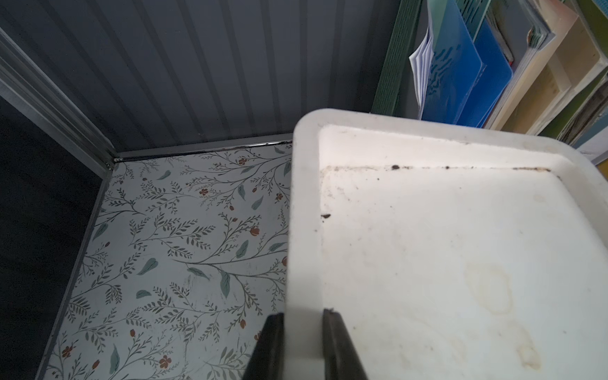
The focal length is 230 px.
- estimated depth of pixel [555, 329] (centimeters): 11.6
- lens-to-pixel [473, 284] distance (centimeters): 12.2
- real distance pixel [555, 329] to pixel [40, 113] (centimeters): 66.0
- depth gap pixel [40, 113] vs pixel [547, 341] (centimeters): 27.7
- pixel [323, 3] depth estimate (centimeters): 35.5
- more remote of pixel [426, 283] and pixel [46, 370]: pixel [46, 370]
